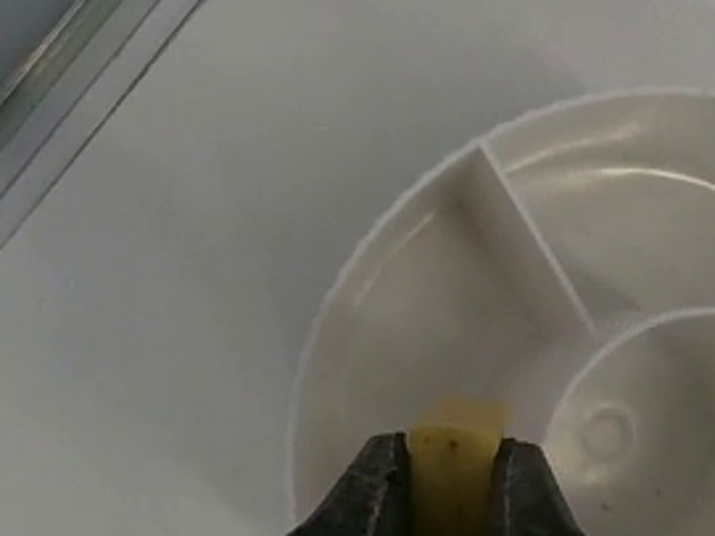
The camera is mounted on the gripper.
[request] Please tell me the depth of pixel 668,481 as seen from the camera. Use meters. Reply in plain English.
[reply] Pixel 668,481 has a depth from the camera of 0.252 meters.
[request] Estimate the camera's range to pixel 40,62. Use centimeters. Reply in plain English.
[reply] Along the camera's viewing axis, pixel 40,62 is 32.5 centimeters out.
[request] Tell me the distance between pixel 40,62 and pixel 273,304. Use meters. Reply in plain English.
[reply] From pixel 40,62 to pixel 273,304 it is 0.104 meters.
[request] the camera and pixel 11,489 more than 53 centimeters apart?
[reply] no
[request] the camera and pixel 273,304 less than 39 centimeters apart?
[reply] yes
